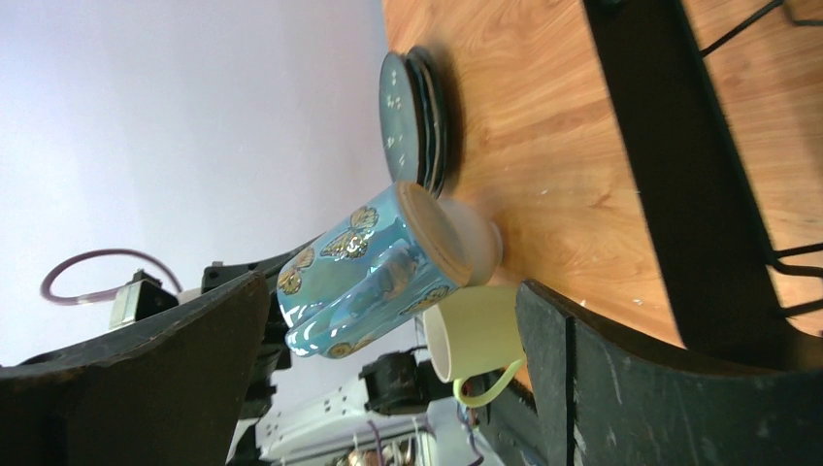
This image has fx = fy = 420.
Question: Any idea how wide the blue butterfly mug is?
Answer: I'd put it at 76 mm.

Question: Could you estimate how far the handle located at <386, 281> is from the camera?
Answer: Around 243 mm.

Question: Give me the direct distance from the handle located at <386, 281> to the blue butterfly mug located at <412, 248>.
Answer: Straight line: 25 mm.

